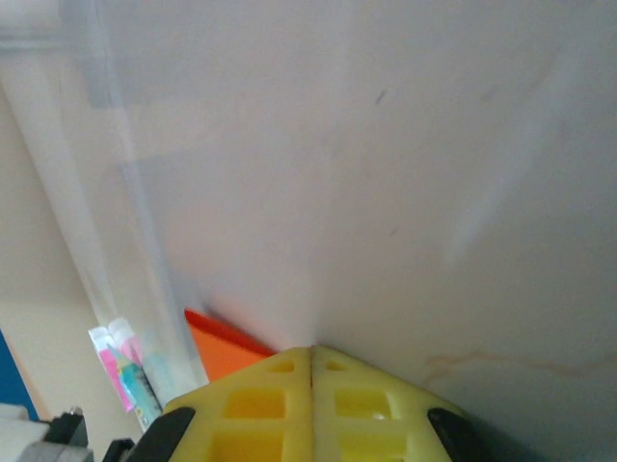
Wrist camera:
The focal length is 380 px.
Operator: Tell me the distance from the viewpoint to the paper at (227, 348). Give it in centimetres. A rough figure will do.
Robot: 13 centimeters
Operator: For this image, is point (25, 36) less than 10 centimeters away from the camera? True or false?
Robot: False
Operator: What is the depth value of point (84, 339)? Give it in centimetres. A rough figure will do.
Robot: 65 centimeters
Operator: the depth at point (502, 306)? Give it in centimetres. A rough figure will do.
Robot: 5 centimeters
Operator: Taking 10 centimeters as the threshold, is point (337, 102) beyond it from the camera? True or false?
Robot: False
